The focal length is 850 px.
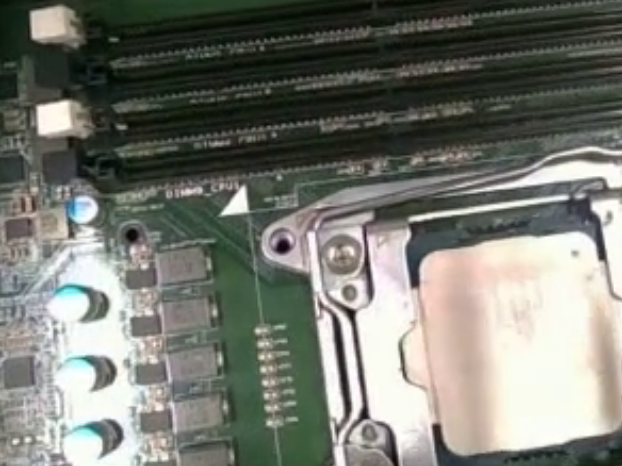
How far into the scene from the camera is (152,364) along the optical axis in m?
0.185

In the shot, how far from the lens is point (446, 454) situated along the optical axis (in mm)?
178

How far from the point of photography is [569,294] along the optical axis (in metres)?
0.178

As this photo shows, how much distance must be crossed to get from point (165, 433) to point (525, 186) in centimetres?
9.5

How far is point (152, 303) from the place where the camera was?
0.614 ft

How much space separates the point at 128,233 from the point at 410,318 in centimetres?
6.4

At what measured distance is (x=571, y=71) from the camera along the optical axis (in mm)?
190

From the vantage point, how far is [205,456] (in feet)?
0.579

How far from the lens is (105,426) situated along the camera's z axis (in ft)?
0.601

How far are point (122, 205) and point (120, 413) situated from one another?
45 mm

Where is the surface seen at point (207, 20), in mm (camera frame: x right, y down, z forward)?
(-23, -48, 191)

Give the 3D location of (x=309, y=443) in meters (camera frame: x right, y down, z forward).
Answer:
(0.000, 0.045, 0.184)

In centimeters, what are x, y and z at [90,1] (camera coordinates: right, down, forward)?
(-5.1, -5.4, 19.6)

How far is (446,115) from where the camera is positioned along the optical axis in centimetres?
19.0

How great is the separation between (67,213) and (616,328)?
12.2 centimetres

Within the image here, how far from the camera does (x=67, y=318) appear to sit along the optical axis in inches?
7.09

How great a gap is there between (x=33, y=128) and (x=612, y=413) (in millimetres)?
141

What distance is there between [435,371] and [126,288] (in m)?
0.069
